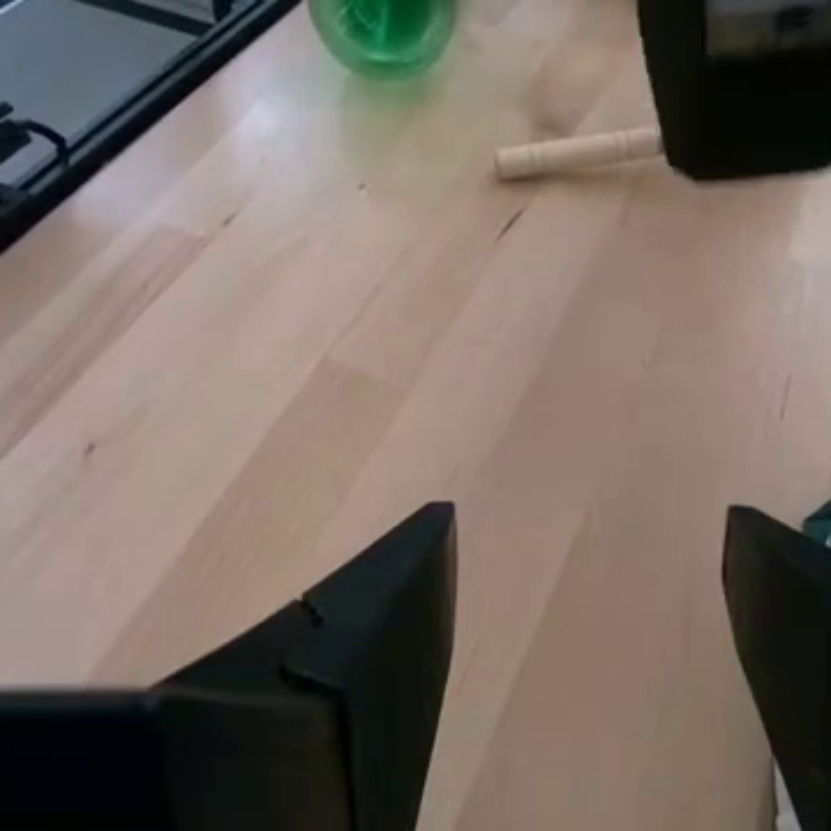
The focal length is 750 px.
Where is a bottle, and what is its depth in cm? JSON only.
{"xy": [384, 35], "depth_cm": 45.4}
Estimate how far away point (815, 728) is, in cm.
7.9
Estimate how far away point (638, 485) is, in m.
0.322
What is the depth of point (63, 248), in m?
0.384
